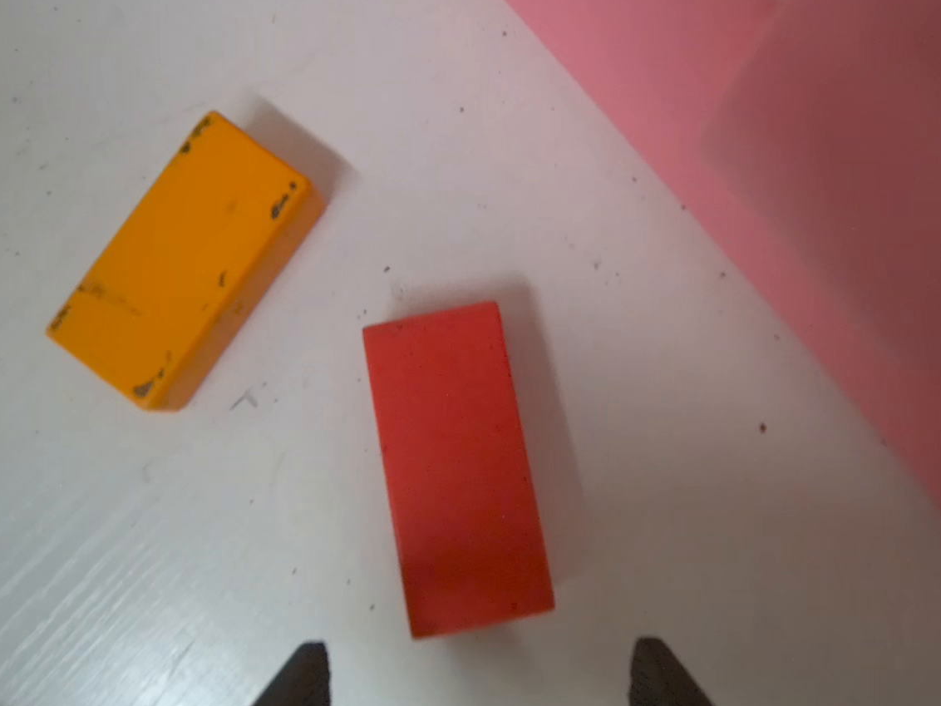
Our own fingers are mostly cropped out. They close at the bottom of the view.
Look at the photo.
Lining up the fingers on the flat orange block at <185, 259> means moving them 6.3 cm to the left and 5.2 cm up.
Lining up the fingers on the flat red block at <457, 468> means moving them 0.4 cm to the left and 1.8 cm up.
